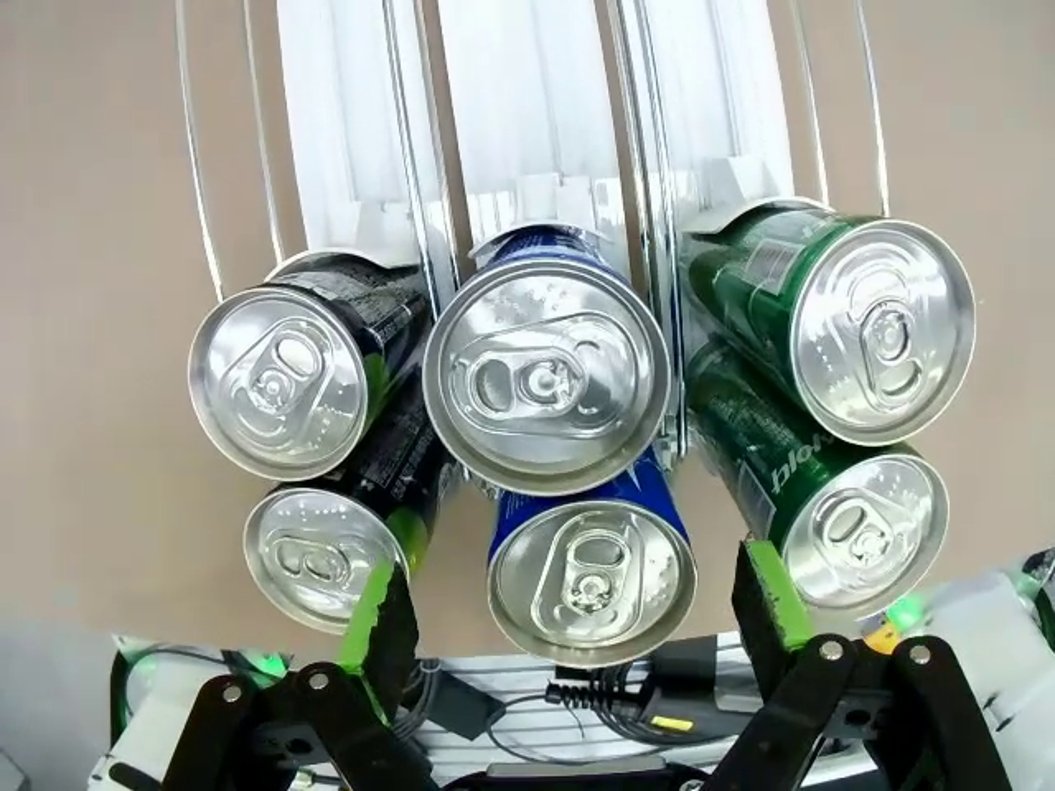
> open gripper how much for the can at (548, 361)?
5.2 centimetres
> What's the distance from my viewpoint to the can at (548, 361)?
12.3 centimetres
